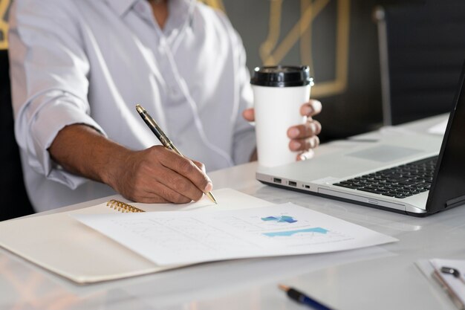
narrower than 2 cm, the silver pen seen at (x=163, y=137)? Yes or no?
yes

